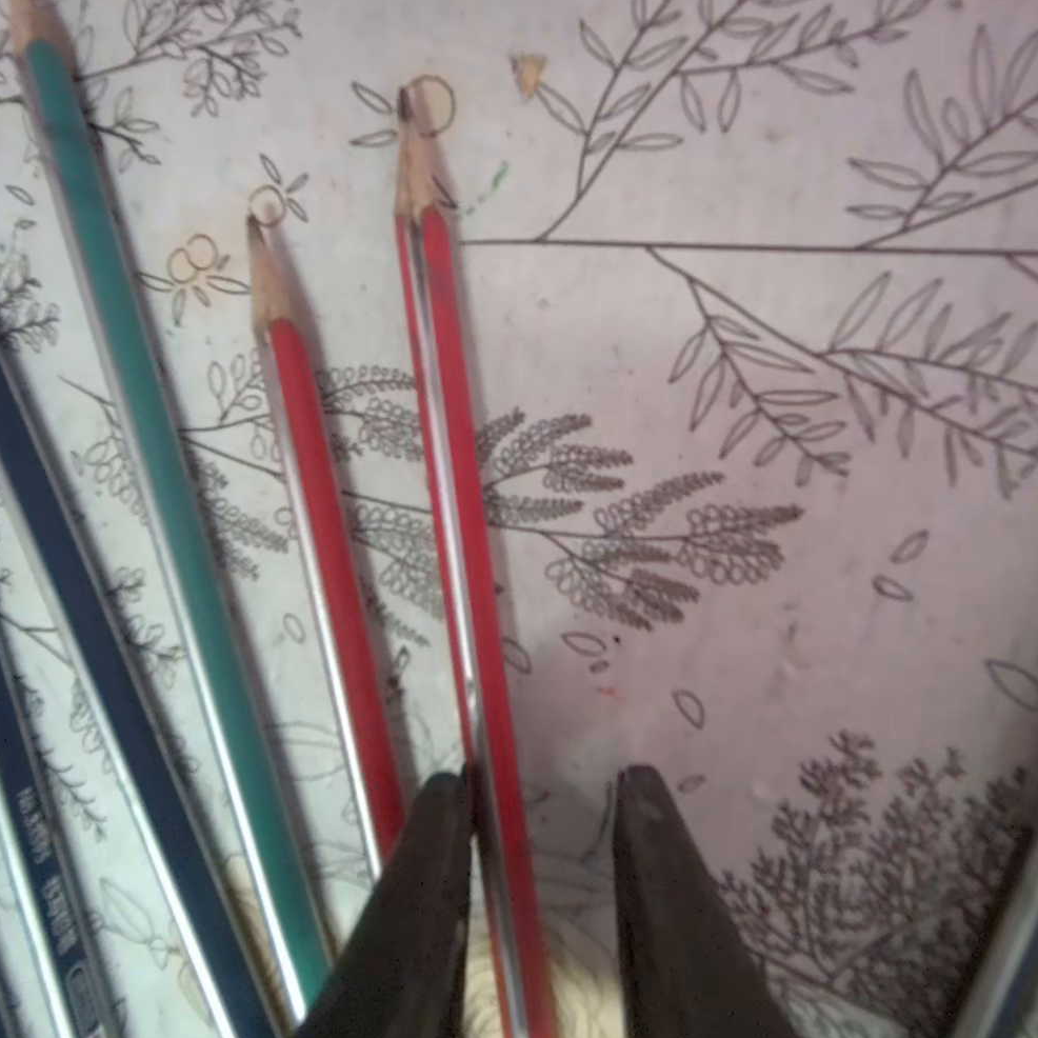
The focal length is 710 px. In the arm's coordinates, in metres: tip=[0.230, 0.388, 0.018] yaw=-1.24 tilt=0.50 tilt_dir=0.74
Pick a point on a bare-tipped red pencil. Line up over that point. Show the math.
Bare-tipped red pencil: pixel (420, 223)
Going straight down, the gripper lands at: (551, 799)
Offset right in the image ≈ -0.018 m
Offset up in the image ≈ 0.076 m
Image right, in the arm's axes = (cos(yaw), sin(yaw)) = (cos(-1.24), sin(-1.24)) = (0.325, -0.946)
Image up, in the arm's axes = (-sin(yaw), cos(yaw)) = (0.946, 0.325)
Move = offset right * image right + offset up * image up = -0.018 * (0.325, -0.946) + 0.076 * (0.946, 0.325) = (0.066, 0.042) m
Target = tip + move = (0.230, 0.388) + (0.066, 0.042) = (0.296, 0.430) m
Length of the move = sqrt(0.066^2 + 0.042^2) = 0.078 m
Lined up to begin with (within 0.02 m)? 0.078 >= 0.02, so no
